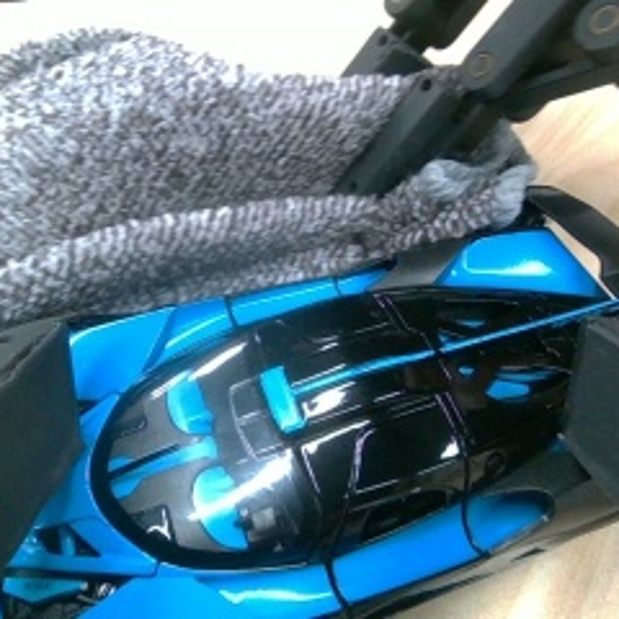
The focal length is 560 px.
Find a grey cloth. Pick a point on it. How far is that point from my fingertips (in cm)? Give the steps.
Where the fingertips would meet: pixel (316, 341), depth ≈ 11.2 cm
Grey cloth: pixel (143, 199), depth ≈ 11.8 cm
Forward = object depth - fingertip depth = 11.8 - 11.2 = 0.6 cm
Right of the fingertips ≈ -3.6 cm
Down from the fingertips ≈ -3.0 cm
Distance = sqrt(forward^2 + right^2 + down^2) = sqrt(0.6^2 + (-3.6)^2 + (-3.0)^2) = 4.7 cm
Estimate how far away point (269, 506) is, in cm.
8.7
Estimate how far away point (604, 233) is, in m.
0.122
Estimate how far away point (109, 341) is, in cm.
10.5
